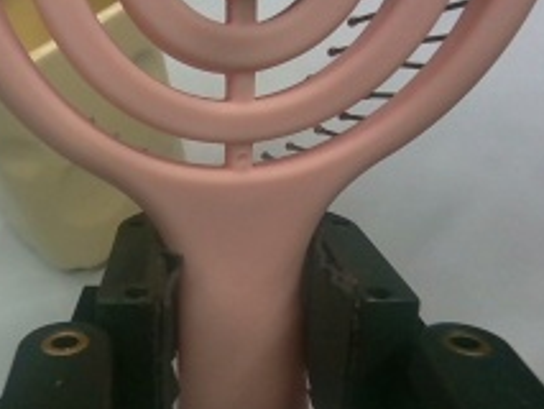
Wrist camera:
Tell me whether the surface at (14, 394) is closer to the camera than the surface at (26, 200). Reply YES or NO.
YES.

How much distance separates the camera from the surface at (108, 52) in cm? Leave out the unit.
6.6

Find the depth of the surface at (307, 371). I need it in cm. Leave out the unit.
9.0

